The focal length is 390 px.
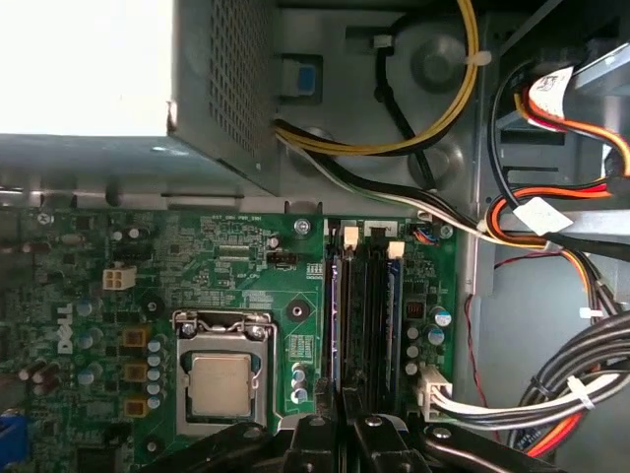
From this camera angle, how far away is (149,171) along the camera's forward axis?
0.108 metres

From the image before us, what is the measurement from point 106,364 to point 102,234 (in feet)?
0.223

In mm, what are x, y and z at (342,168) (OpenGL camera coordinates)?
(14, 36, -190)

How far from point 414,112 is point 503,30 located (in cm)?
5.8

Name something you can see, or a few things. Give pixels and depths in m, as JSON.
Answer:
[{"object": "processor socket", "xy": [221, 379], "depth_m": 0.197}]

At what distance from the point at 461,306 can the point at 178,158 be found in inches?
6.86

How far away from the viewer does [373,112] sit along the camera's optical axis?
0.673 ft

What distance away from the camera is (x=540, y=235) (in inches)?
5.44

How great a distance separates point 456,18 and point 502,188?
111 millimetres

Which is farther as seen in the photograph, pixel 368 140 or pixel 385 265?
pixel 368 140

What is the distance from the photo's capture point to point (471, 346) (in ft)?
0.688

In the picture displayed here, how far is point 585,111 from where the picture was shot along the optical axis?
15.3cm

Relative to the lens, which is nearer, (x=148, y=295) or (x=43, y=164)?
(x=43, y=164)

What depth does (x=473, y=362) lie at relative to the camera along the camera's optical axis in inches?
8.30

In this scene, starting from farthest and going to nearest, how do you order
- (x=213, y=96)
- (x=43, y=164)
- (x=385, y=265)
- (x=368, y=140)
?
(x=368, y=140), (x=385, y=265), (x=43, y=164), (x=213, y=96)

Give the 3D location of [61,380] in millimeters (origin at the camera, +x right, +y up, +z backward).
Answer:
(-133, -73, -203)

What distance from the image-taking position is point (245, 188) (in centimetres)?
15.8

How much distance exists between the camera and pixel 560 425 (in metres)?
0.150
